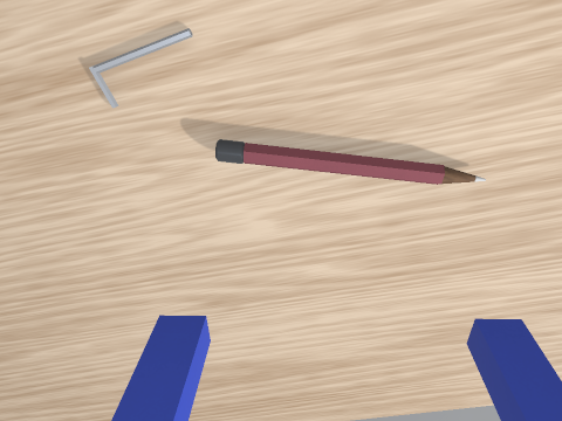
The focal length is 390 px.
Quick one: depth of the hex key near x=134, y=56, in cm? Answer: 17.7cm
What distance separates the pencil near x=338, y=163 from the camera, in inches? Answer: 7.3in
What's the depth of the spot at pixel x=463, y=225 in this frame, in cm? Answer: 20.9cm
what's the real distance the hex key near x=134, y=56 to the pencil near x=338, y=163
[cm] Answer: 10.2cm
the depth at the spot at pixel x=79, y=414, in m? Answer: 0.324m
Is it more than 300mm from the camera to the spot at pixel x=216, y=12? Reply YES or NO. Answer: NO
